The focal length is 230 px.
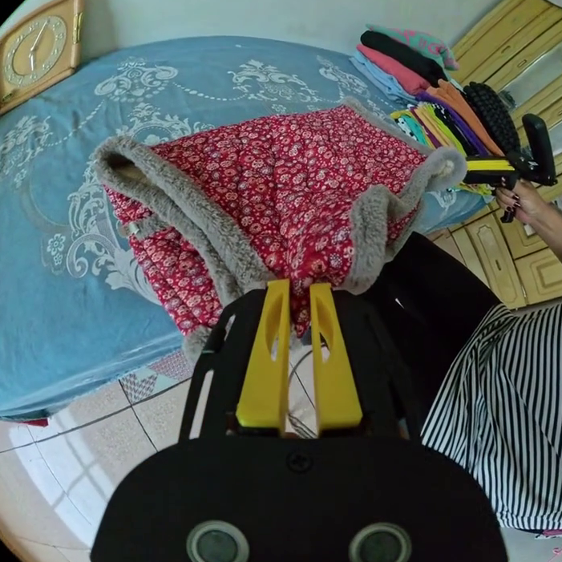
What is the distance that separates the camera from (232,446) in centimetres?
4.8

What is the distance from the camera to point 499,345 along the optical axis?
0.235m

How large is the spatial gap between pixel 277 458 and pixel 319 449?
1.1 centimetres

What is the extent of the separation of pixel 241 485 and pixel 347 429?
36 millimetres

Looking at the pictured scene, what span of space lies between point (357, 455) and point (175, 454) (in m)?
0.048

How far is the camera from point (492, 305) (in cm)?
33.6

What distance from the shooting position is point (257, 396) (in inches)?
2.66

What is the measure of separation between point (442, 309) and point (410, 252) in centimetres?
16.6

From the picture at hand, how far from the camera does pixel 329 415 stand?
0.201ft

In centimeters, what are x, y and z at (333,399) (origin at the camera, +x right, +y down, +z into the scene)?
(1.7, 3.9, 6.6)

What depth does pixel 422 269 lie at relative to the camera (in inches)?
18.36

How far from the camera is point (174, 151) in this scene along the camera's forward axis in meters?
0.304

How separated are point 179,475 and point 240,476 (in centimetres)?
1.6

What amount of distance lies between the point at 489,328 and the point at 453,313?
3.95 inches

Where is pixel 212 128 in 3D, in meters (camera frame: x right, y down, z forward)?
(-0.180, -0.390, 0.494)

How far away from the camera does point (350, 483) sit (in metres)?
0.038

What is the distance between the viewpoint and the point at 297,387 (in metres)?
1.065

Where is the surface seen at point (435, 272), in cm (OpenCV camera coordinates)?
(35.7, -2.5, 44.5)
